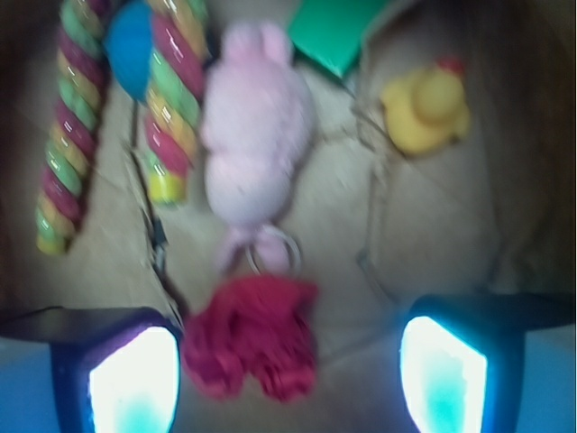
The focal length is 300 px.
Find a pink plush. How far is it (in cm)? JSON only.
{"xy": [259, 107], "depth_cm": 9.7}
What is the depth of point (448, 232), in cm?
12.8
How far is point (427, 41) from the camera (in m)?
0.117
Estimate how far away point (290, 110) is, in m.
0.100
